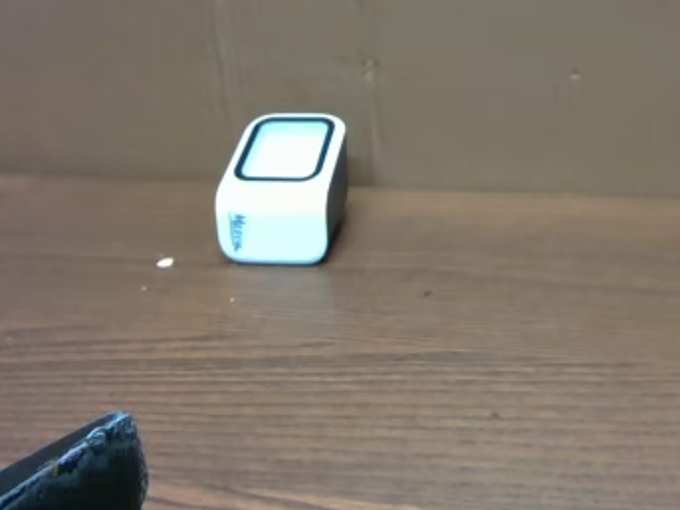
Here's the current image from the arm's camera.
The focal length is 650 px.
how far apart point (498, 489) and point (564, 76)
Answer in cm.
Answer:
Best guess: 38.7 centimetres.
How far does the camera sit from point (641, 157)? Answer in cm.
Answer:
The depth is 56.4 centimetres.
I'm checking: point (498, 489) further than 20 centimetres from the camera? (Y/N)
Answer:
Y
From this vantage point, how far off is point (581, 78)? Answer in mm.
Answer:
Around 548 millimetres.
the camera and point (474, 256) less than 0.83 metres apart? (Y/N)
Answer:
Y
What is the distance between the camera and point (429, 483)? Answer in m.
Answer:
It's 0.321 metres away.
